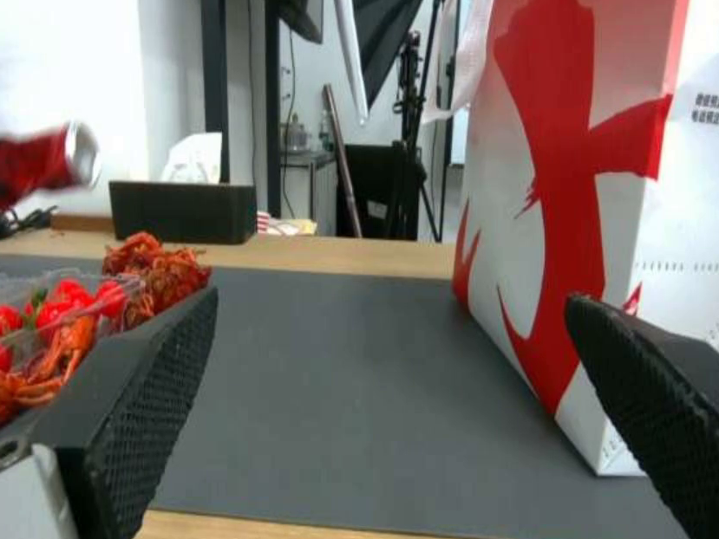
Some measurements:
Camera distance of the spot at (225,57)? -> 36.3 inches
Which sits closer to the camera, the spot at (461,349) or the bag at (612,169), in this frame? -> The bag at (612,169)
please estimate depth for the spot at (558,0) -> 10.4 inches
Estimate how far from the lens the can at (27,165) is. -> 9.9 inches
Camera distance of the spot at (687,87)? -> 8.1 inches
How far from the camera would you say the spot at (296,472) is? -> 9.5 inches
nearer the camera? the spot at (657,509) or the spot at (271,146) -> The spot at (657,509)
